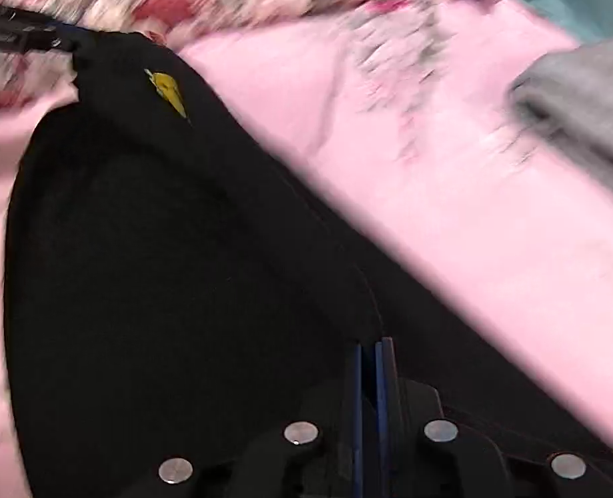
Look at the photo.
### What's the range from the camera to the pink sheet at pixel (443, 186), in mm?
295 mm

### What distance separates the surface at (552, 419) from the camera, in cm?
17.8 cm

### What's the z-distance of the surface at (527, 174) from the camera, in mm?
291 mm

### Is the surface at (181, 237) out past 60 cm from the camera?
no

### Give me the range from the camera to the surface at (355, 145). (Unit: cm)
32.9 cm

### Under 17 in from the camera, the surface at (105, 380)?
yes

